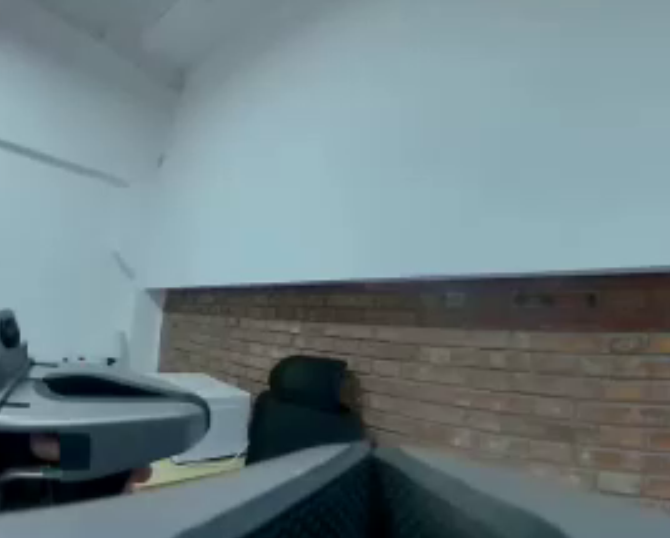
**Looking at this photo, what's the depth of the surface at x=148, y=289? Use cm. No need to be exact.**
224

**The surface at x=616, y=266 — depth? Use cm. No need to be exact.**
67

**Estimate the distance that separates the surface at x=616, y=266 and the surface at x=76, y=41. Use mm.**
3073

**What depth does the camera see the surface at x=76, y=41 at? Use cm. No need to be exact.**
206

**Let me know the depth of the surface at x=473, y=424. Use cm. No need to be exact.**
96

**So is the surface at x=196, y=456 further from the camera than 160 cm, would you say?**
No

